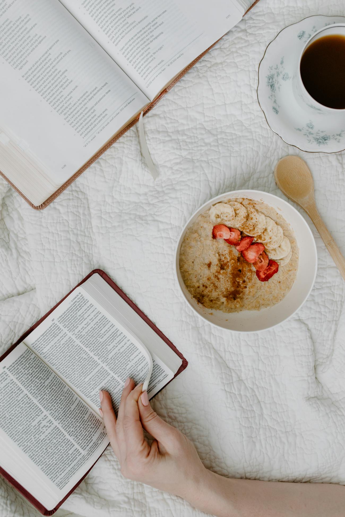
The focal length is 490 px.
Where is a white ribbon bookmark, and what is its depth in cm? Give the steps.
Position in the image: (146, 149)
Edge pixels: (140, 113), (154, 179)
Apparent size = √((154 − 140)² + (179 − 113)²) = 67 px
Real size ≈ 7.9 cm
Depth = focal length × real size / apparent size = 490 × 7.9 / 67 = 57.8 cm
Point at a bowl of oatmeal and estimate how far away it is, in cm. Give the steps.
Position in the image: (245, 260)
Edge pixels: (199, 315), (293, 207)
Apparent size = √((293 − 199)² + (315 − 207)²) = 143 px
Real size ≈ 15.9 cm
Depth = focal length × real size / apparent size = 490 × 15.9 / 143 = 54.5 cm
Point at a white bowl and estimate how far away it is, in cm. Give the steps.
Position in the image: (297, 287)
Edge pixels: (233, 330), (290, 206)
Apparent size = √((290 − 233)² + (330 − 206)²) = 136 px
Real size ≈ 15.0 cm
Depth = focal length × real size / apparent size = 490 × 15.0 / 136 = 54.0 cm
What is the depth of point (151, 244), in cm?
58.1
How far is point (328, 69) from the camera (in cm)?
49.0
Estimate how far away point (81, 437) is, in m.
0.556
